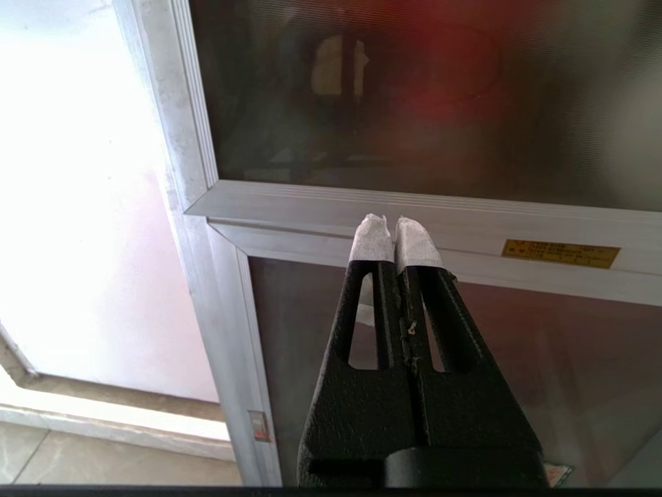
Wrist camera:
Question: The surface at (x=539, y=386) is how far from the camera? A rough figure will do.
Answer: 45 cm.

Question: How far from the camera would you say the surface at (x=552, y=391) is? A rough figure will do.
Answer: I'd estimate 46 cm.

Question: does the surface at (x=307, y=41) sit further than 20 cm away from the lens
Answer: yes

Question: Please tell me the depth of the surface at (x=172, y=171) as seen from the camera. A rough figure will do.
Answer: Estimated at 37 cm.

